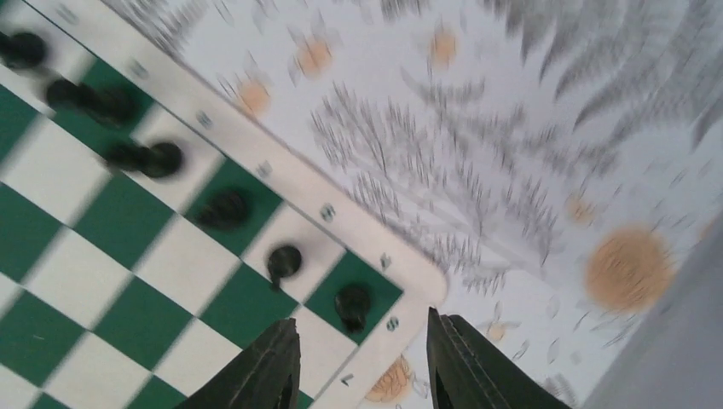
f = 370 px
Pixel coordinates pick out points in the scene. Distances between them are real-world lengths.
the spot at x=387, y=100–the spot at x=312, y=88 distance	3.7 cm.
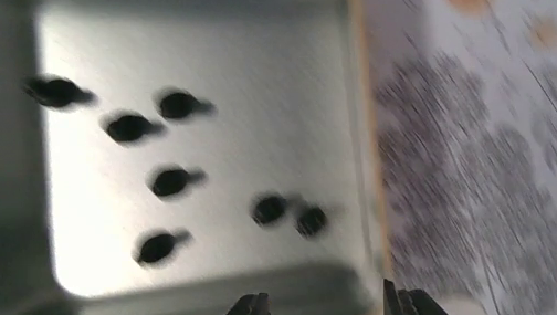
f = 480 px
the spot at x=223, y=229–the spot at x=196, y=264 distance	2.2 cm.
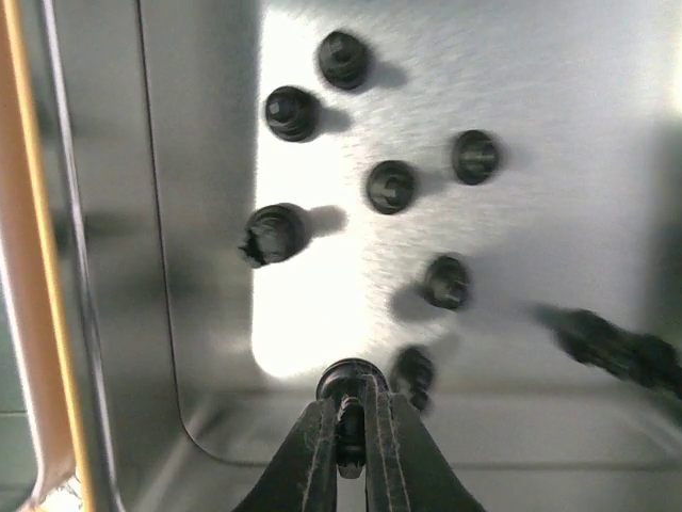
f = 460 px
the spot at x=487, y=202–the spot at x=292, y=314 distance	7.0 cm.
